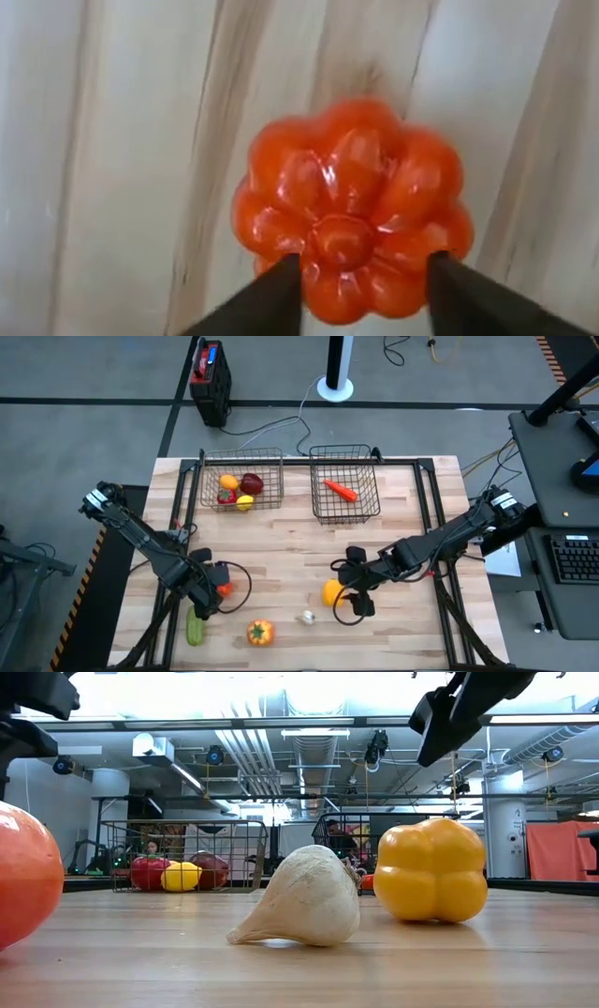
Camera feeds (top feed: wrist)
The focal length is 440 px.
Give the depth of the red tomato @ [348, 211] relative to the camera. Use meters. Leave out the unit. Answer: 0.132
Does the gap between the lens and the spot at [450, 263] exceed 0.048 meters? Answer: Yes
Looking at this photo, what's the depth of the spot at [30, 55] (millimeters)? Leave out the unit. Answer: 197
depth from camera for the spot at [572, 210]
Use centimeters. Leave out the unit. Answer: 17.7
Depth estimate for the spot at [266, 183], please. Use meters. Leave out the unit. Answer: 0.139
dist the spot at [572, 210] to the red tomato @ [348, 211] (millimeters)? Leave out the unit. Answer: 110
